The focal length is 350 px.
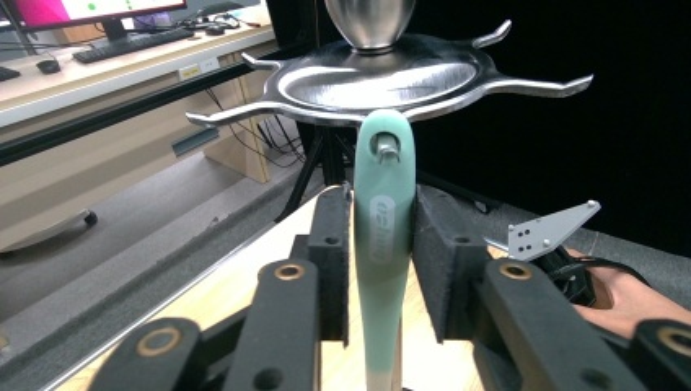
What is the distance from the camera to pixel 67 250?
1647mm

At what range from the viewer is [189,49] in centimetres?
140.8

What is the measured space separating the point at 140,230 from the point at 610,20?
200.3 centimetres

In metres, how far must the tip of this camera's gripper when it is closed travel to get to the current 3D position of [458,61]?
0.061

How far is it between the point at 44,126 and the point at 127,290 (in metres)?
0.682

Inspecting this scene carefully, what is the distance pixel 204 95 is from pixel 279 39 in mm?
402

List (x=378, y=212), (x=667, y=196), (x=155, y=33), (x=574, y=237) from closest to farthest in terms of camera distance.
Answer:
(x=378, y=212)
(x=667, y=196)
(x=574, y=237)
(x=155, y=33)

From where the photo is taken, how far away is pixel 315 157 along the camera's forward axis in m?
1.516

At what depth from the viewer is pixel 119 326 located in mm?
1284

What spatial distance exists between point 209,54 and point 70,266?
3.661 feet

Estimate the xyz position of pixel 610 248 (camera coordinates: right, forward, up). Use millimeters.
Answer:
(1050, 1378, -211)

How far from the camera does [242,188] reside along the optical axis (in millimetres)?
1961

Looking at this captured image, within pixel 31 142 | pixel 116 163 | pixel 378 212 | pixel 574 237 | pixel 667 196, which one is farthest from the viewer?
pixel 574 237

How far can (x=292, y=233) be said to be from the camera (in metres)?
0.652

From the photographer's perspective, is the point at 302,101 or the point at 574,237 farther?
the point at 574,237

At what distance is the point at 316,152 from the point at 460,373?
1.185 meters

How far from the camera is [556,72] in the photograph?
3.708 feet

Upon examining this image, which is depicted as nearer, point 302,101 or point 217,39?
point 302,101

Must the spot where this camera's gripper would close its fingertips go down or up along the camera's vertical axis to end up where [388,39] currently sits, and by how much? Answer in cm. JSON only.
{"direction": "up", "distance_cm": 6.0}

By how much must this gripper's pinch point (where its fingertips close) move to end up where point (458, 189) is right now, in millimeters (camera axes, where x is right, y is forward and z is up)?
(525, 1532, 30)

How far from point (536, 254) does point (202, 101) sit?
4.976ft

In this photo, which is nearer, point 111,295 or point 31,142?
point 31,142

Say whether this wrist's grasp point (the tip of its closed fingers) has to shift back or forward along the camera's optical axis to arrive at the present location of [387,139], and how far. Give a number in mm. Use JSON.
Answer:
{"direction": "back", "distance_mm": 20}

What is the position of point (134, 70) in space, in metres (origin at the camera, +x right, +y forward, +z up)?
(-0.753, 1.260, 0.447)

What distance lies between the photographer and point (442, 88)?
0.109 meters

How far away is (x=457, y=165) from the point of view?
158.6 cm

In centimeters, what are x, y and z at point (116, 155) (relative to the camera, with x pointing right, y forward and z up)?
(-86.2, 132.8, 14.9)
